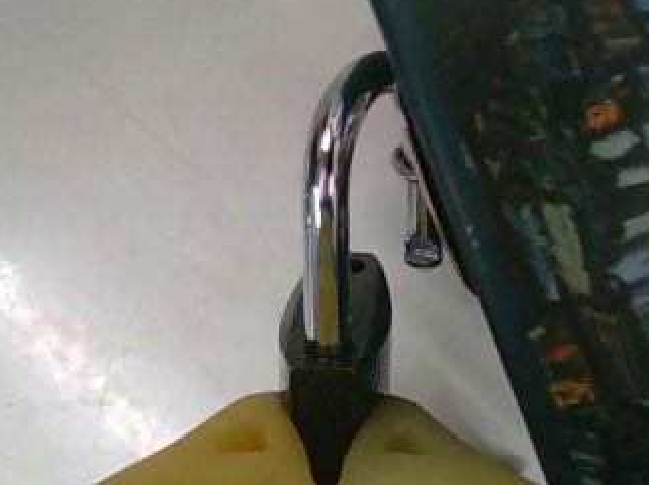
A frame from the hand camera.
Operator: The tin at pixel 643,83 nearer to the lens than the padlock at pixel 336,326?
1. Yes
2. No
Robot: 1
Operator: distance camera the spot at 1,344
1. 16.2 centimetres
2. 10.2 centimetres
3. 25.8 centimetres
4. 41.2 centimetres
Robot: 1
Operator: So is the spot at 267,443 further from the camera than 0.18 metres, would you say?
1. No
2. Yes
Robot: 1
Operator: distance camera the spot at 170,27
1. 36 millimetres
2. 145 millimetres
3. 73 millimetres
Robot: 2
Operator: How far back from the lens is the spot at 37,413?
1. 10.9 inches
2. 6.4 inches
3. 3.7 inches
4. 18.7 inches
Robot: 2
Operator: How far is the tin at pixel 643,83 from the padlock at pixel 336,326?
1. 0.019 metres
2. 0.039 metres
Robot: 2
